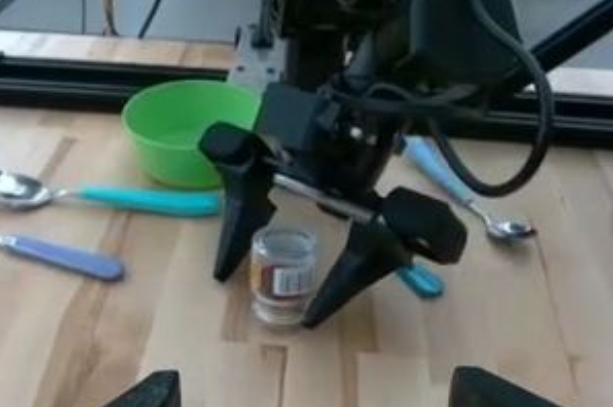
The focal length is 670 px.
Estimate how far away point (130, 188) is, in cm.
54.4
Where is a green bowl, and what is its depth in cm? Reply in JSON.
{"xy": [171, 112], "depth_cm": 58.3}
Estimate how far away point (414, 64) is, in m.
0.36
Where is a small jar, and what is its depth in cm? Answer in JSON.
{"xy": [284, 249], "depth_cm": 40.1}
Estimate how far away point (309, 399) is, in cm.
38.7
